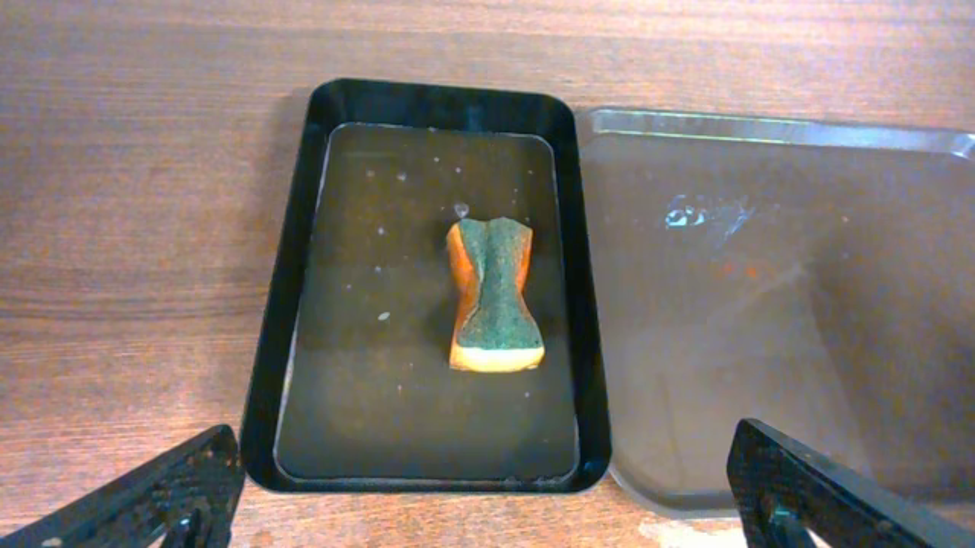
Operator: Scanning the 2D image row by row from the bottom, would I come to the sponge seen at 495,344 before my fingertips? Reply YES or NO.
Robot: NO
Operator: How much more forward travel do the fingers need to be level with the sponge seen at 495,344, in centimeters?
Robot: 16.7
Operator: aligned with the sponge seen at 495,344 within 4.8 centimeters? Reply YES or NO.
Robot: NO
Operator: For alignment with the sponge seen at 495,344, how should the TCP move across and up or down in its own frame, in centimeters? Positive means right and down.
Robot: [0.4, 8.8]
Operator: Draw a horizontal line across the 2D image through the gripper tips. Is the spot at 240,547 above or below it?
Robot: below
